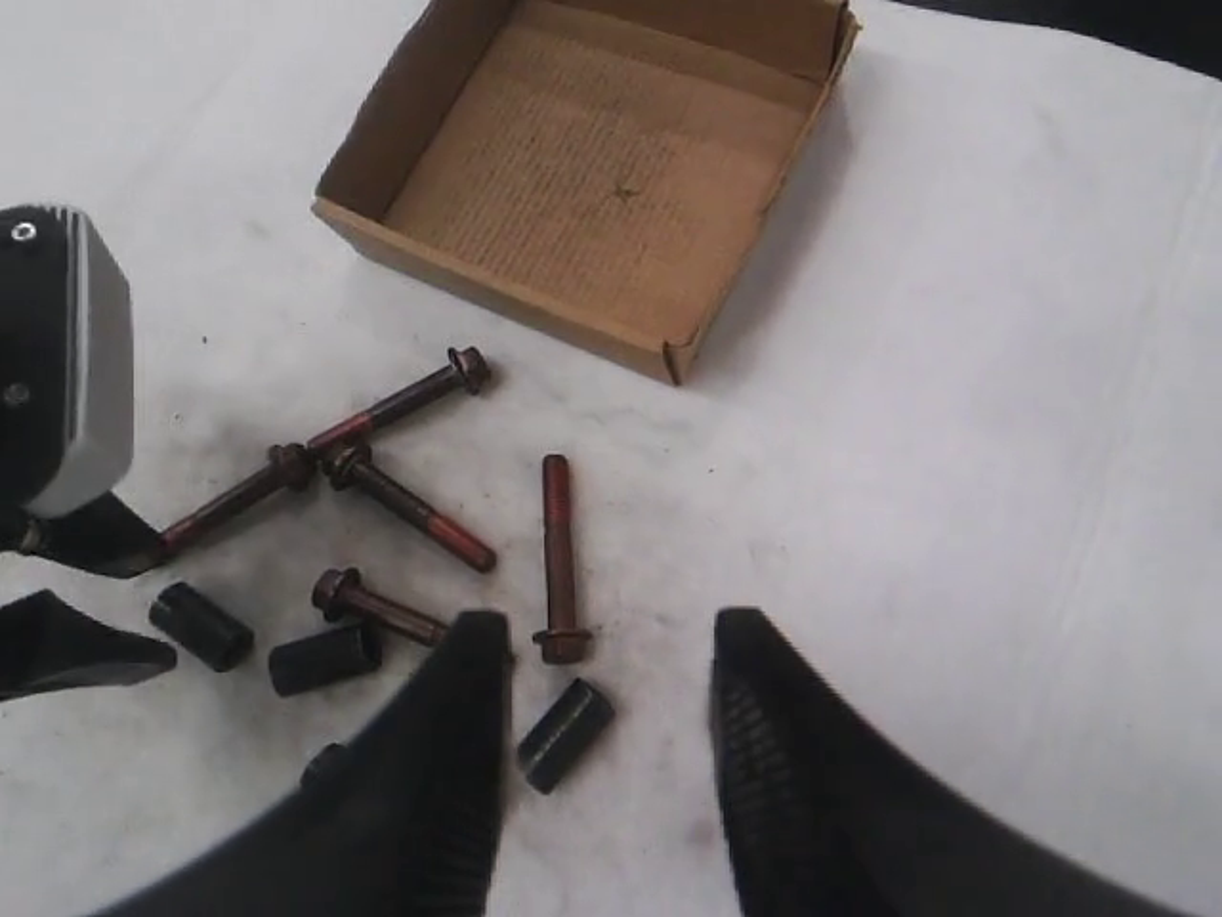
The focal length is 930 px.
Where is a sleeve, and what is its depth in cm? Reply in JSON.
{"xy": [564, 736], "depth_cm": 30.5}
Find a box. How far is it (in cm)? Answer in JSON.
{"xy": [499, 287], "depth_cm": 33.3}
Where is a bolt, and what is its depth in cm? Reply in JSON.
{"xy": [556, 556], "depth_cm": 32.8}
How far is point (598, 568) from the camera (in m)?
0.33
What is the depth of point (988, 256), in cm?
34.8
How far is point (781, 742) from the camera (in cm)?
8.5
